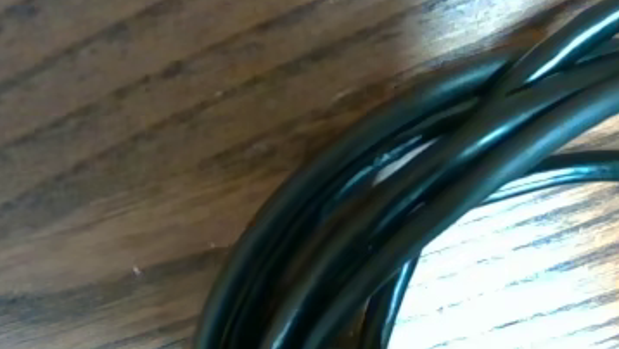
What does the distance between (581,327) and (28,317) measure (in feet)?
0.308

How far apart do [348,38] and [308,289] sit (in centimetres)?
3.6

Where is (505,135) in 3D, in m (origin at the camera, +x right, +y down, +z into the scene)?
(0.026, -0.005, 0.073)

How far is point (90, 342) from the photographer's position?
0.305ft

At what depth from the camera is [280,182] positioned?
84 mm

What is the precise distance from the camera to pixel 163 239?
0.285 feet

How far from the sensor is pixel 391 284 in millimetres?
85

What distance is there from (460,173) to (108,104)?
0.160 ft

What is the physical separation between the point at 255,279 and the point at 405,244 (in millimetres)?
24

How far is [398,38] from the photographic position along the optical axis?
78 mm

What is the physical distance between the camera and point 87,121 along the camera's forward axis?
3.16 inches

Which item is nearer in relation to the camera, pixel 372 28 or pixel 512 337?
pixel 372 28

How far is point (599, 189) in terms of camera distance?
8.7 cm

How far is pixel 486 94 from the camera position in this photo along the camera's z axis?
79 millimetres

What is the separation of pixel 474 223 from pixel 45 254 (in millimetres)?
66

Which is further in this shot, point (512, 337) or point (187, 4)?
point (512, 337)

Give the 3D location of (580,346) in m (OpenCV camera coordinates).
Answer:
(0.051, 0.032, 0.099)

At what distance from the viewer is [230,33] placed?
7.7 cm

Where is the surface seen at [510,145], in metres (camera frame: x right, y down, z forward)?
(0.027, -0.004, 0.073)

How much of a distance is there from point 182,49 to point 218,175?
0.060ft
